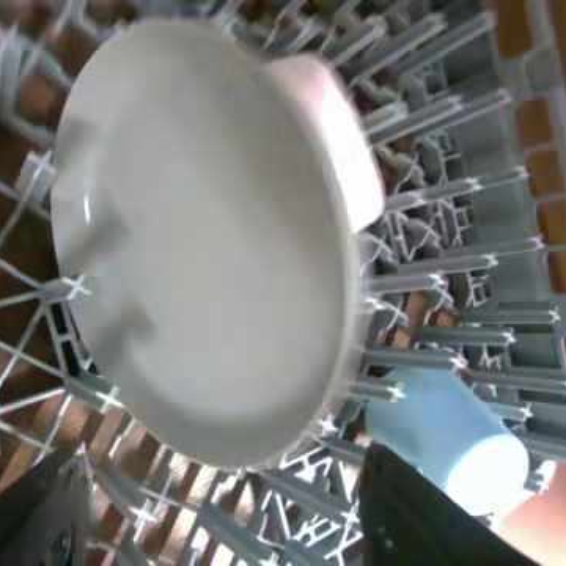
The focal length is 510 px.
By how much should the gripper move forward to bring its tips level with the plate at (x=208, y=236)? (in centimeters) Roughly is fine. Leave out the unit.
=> 15
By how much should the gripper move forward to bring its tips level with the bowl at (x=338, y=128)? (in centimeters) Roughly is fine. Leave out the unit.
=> 19
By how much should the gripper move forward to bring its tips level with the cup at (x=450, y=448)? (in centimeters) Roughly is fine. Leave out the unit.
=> 17
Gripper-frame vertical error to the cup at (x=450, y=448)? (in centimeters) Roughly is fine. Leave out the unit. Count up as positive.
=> -15
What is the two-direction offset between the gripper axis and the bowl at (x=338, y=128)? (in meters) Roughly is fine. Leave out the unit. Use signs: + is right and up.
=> (0.06, 0.04)
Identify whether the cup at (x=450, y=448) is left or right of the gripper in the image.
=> right
